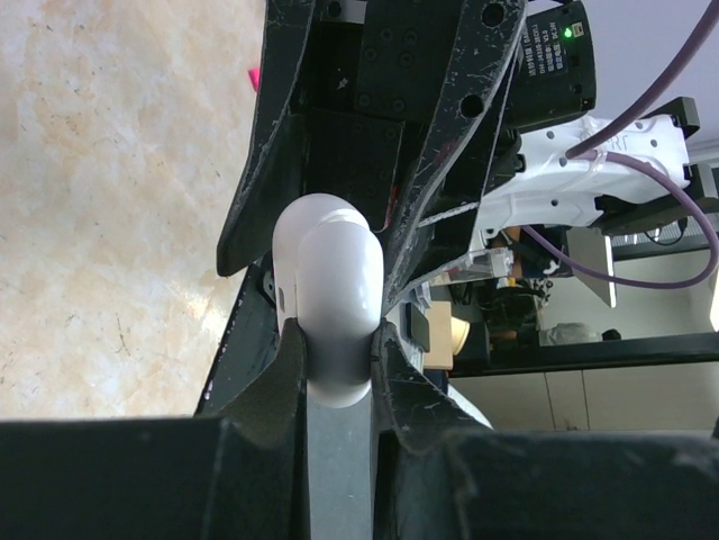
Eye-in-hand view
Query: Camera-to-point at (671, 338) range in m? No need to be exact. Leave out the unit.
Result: 4.05
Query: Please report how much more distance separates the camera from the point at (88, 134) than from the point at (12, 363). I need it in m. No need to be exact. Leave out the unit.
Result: 0.07
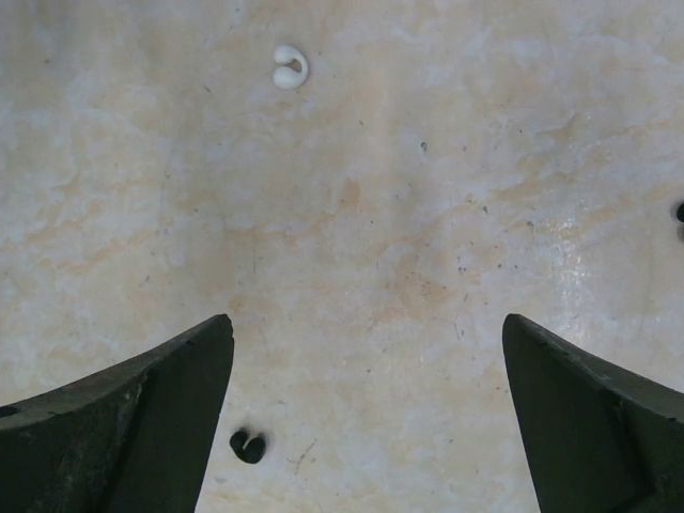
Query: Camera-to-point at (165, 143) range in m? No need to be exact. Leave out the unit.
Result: 0.34
